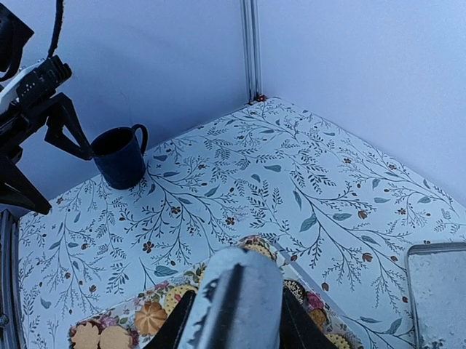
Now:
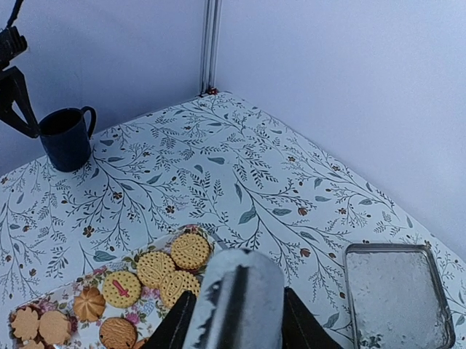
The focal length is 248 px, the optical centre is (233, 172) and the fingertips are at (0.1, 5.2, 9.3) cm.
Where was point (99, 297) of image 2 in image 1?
[161, 311]
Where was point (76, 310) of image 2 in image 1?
[137, 325]
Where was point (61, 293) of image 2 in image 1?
[122, 308]
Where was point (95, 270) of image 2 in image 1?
[157, 285]
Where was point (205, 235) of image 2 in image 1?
[267, 245]
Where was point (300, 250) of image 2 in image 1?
[362, 255]
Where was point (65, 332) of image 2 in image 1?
[126, 346]
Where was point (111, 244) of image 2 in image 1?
[171, 259]
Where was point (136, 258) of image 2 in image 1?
[198, 272]
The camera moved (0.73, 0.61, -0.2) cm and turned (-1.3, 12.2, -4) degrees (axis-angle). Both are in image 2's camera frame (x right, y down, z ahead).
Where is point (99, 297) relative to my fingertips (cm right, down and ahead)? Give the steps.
In image 1: (161, 311)
Lens distortion: too large to triangulate
Depth by eye ≈ 23.2 cm
Right of the camera ≈ -15.5 cm
Down from the camera ≈ 14.3 cm
From the fingertips = (right, down, depth) - fingertips = (-15.5, 14.3, 23.2) - (0.1, 5.2, 9.3) = (-15.6, 9.1, 13.9) cm
Between the fingers? no
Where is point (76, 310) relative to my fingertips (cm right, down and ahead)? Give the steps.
In image 1: (137, 325)
Lens distortion: too large to triangulate
Depth by eye ≈ 21.4 cm
Right of the camera ≈ -18.1 cm
Down from the camera ≈ 15.8 cm
From the fingertips = (right, down, depth) - fingertips = (-18.1, 15.8, 21.4) - (0.1, 5.2, 9.3) = (-18.2, 10.6, 12.1) cm
Between the fingers? no
